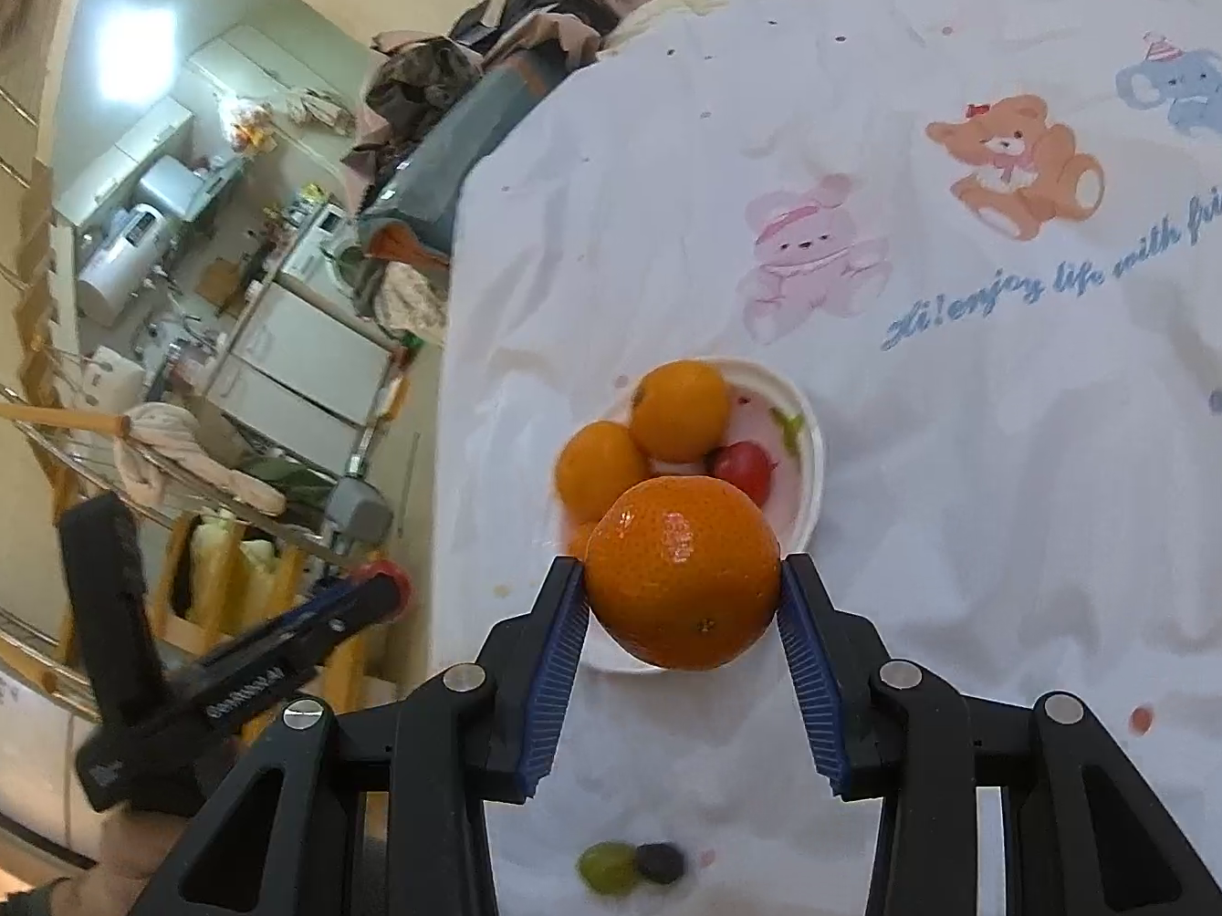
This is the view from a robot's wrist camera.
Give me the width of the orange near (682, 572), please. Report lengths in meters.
0.039 meters
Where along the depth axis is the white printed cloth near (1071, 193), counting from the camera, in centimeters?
24.6 centimeters
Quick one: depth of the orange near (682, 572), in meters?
0.102 meters
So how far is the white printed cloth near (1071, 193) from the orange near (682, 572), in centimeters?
31.1 centimeters
